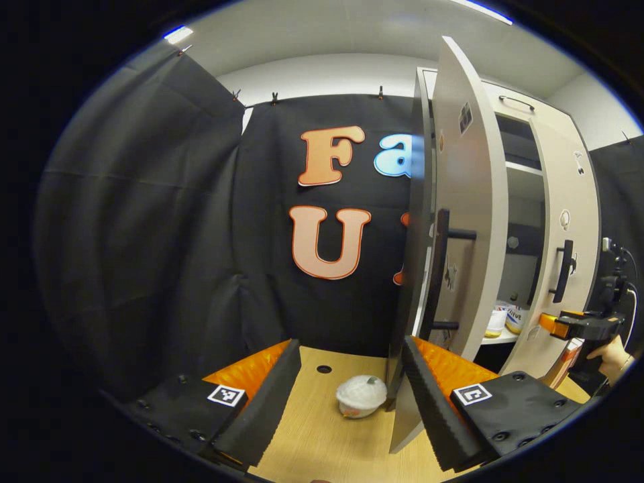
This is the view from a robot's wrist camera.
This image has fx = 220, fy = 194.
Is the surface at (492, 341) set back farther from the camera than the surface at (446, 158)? yes
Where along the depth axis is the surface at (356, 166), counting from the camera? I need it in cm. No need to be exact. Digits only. 80
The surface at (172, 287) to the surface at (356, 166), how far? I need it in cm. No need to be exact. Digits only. 85
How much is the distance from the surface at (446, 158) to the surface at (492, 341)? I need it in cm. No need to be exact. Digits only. 48
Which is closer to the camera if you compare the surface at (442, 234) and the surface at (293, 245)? surface at (442, 234)
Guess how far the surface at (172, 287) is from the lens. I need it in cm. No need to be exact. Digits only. 58
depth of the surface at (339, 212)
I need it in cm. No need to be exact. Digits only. 81
